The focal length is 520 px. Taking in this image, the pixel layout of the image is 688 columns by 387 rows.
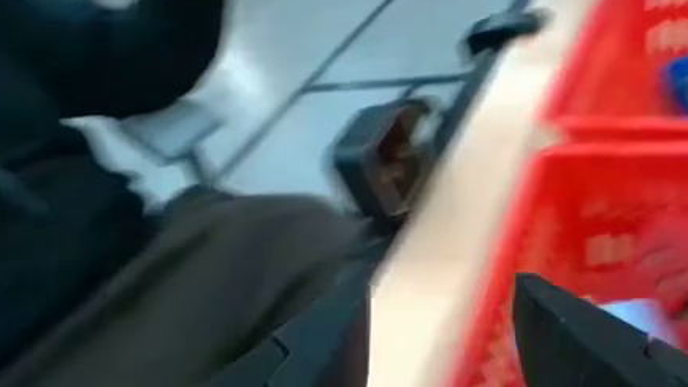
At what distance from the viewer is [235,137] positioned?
2.365 metres

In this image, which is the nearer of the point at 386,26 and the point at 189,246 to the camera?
the point at 189,246

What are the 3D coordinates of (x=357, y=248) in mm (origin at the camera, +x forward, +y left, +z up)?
(269, -8, -29)

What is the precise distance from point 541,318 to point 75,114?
644 millimetres

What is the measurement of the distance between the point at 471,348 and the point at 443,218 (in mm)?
124

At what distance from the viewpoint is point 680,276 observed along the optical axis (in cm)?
14.3

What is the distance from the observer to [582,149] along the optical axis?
172mm

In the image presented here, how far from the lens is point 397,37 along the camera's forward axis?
2.525 metres

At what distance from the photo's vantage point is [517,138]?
0.283 meters

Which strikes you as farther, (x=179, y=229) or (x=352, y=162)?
(x=179, y=229)

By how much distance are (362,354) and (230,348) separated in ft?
1.412

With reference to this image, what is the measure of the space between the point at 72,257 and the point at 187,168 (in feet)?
1.010

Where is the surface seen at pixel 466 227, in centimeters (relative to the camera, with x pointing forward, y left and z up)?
(24.8, -6.1, -1.7)

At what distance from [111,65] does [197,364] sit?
35.6 centimetres

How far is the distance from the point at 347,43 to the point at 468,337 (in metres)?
2.688

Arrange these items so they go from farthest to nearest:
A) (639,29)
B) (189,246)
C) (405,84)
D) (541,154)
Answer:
1. (405,84)
2. (189,246)
3. (639,29)
4. (541,154)

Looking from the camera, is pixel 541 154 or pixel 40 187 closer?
pixel 541 154

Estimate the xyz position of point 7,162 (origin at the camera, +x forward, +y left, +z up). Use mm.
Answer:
(533, 329, 30)

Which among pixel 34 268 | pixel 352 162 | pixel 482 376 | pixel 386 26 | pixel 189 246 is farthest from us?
pixel 386 26

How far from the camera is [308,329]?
0.077m

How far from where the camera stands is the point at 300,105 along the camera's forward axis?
2.364 metres

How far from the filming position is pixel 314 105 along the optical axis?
7.567ft

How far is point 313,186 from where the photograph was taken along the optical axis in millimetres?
1805
